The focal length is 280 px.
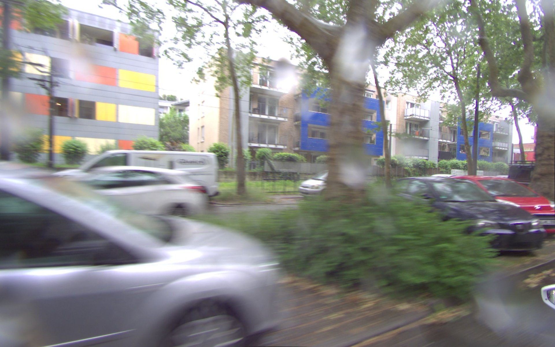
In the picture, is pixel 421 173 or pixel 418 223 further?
pixel 421 173

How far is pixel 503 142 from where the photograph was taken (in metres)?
54.4

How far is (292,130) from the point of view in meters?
31.9

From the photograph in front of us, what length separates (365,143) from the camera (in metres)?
38.0

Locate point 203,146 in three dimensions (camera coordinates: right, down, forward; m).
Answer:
(-8.50, -3.10, 31.92)

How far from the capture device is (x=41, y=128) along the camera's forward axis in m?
20.8

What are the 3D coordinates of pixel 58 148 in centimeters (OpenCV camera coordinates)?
(-1653, -194, 2126)

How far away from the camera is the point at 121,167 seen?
9207mm

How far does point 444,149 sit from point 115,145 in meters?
47.3

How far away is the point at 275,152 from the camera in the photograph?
2951cm

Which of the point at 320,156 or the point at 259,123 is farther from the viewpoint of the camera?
the point at 320,156

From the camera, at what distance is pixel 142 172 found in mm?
9518

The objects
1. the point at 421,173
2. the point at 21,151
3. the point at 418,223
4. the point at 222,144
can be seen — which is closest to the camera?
the point at 418,223

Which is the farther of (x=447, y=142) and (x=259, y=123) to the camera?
(x=447, y=142)

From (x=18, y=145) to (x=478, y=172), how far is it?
174 feet

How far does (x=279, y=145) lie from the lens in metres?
31.1

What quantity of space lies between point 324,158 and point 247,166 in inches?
330

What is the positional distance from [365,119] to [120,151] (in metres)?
29.1

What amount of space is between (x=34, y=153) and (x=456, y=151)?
52417 millimetres

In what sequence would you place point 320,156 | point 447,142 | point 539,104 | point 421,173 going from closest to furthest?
point 539,104
point 320,156
point 421,173
point 447,142

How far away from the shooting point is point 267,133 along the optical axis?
3454cm

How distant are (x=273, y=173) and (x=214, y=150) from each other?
17.8 feet

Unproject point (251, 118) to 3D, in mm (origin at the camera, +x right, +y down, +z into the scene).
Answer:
(-2709, -5338, 27710)
